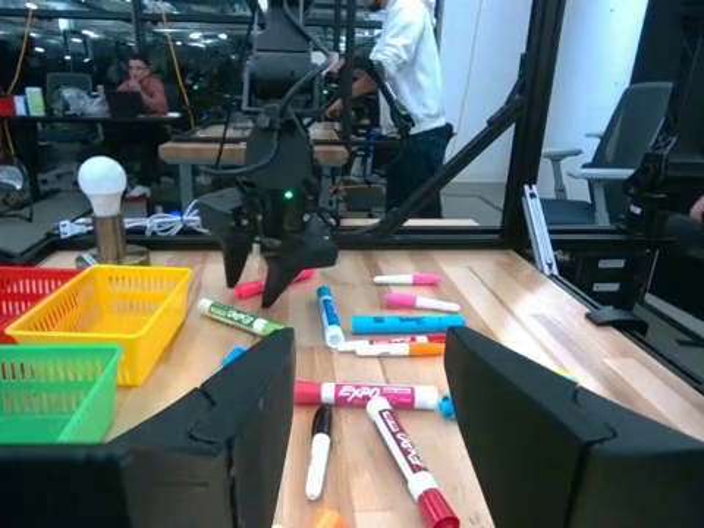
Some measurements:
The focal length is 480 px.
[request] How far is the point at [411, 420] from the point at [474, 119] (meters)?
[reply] My estimate is 4.050 m.
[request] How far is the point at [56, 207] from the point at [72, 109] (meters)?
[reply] My estimate is 0.838 m.
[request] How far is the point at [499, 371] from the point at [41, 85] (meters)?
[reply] My estimate is 4.647 m.
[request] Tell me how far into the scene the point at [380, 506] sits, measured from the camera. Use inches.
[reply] Looks like 11.6 in.
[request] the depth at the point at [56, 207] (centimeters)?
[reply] 394.0 cm, roughly.
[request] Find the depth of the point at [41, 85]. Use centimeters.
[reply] I'd say 369.9 cm.
